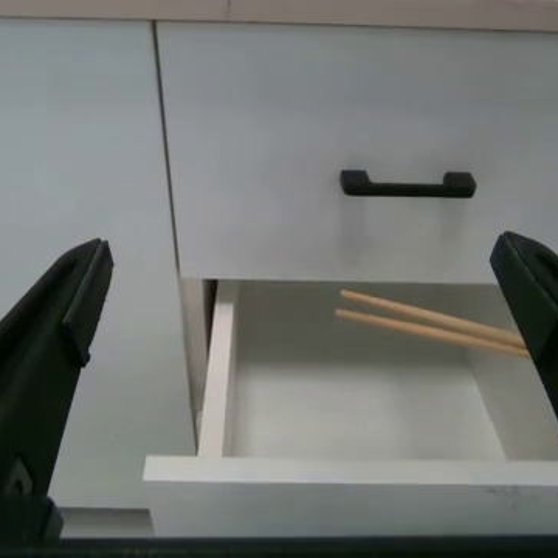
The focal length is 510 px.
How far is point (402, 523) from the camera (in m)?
0.35
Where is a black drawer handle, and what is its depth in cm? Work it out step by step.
Position in the image: (458, 186)
Edges: (340, 182), (474, 186)
Span in pixels = sqrt((474 - 340)^2 + (186 - 182)^2) = 134 px
True span: about 10.2 cm
Depth = focal length * true span / span in pixels = 510 * 10.2 / 134 = 38.8 cm
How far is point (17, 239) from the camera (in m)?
0.42
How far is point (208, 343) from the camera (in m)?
0.52
